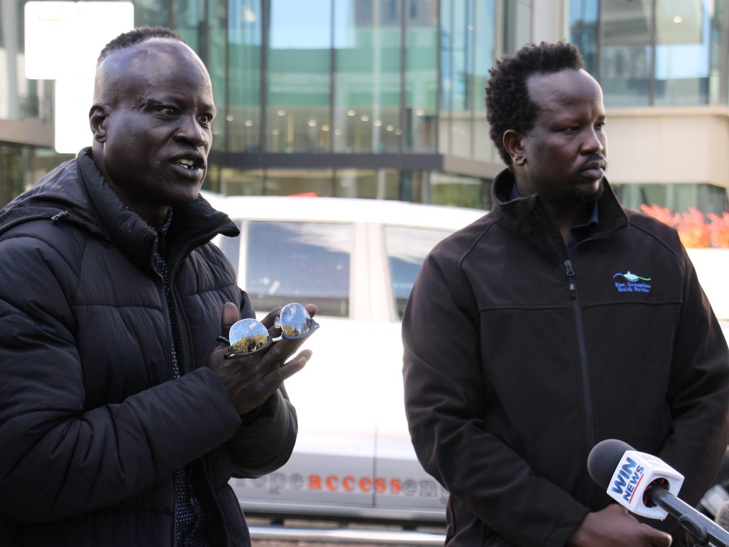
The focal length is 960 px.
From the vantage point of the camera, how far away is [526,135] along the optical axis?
2.83 metres

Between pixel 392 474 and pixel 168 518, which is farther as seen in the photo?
pixel 392 474

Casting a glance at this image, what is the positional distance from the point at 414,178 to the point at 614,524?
66.5 feet

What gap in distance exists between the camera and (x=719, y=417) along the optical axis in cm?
260

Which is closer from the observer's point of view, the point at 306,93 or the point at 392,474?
the point at 392,474

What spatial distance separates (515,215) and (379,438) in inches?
114

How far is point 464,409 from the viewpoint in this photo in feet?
8.40

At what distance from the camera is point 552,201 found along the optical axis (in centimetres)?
279

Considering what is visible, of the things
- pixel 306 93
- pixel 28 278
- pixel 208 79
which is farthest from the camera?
pixel 306 93

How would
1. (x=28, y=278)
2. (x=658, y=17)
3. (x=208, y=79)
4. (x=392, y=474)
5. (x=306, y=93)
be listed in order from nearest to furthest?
(x=28, y=278) < (x=208, y=79) < (x=392, y=474) < (x=306, y=93) < (x=658, y=17)

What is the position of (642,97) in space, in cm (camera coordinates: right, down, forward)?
(795, -502, 2742)

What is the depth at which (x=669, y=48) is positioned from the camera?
2712 cm

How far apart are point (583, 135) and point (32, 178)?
14424 millimetres

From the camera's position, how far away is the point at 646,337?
8.53 ft

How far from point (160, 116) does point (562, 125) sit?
118 cm

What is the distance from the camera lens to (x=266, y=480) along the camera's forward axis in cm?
540

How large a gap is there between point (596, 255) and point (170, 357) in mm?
1234

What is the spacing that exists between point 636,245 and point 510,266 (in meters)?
0.38

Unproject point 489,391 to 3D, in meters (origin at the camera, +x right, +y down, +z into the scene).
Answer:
(0.34, 0.32, 2.62)

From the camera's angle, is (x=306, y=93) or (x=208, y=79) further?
(x=306, y=93)

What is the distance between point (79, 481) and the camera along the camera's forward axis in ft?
6.11

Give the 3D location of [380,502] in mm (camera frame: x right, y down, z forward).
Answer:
(89, 1283, 5360)

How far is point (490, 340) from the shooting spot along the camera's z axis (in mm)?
2583
